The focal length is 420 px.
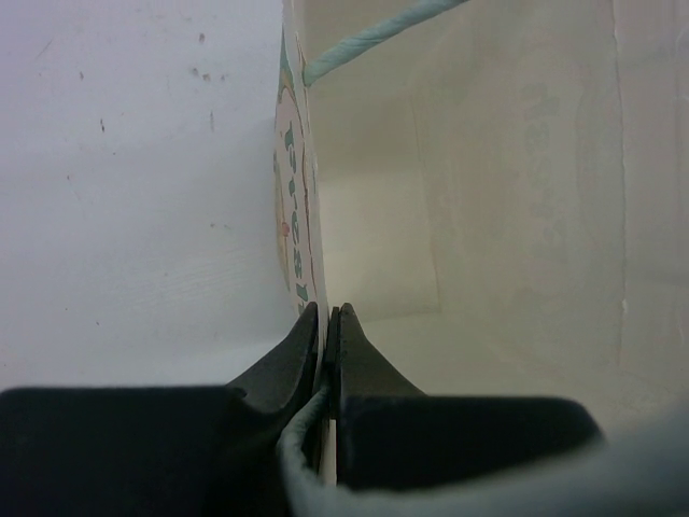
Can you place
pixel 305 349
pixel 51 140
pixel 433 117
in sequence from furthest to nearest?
pixel 51 140 > pixel 433 117 > pixel 305 349

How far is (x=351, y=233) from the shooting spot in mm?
356

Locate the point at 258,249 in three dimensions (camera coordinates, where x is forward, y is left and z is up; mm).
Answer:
(360, 79, 11)

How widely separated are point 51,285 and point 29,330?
38mm

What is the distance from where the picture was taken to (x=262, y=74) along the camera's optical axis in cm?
37.6

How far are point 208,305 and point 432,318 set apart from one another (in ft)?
0.62

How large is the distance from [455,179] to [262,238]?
0.549ft

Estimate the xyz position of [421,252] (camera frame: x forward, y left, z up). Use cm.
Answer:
(35.6, -5.9, 0.8)

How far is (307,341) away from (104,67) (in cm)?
37.9

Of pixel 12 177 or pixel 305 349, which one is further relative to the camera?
pixel 12 177

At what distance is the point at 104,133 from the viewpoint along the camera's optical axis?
35.5cm

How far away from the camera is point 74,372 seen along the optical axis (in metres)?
0.33

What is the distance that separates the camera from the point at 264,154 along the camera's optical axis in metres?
0.37

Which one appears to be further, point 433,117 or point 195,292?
point 195,292

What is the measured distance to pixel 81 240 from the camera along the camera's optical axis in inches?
13.57

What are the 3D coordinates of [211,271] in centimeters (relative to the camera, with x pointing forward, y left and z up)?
(35.4, 11.8, -0.8)

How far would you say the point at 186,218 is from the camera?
0.36 metres

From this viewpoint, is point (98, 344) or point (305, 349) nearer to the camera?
point (305, 349)

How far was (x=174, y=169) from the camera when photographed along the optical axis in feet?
1.18

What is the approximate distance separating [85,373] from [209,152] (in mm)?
208

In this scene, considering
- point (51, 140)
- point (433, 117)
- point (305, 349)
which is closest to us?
point (305, 349)

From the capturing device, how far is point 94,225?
1.138 feet

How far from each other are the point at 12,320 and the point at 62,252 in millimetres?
65
